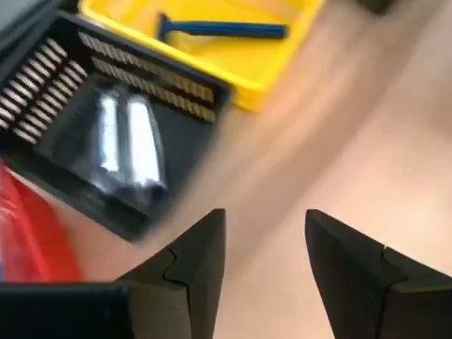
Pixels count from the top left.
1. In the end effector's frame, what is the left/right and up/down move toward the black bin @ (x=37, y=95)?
The alignment correction needed for the black bin @ (x=37, y=95) in the tool frame is 16.5 cm left and 3.2 cm up.
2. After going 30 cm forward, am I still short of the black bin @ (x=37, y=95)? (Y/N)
N
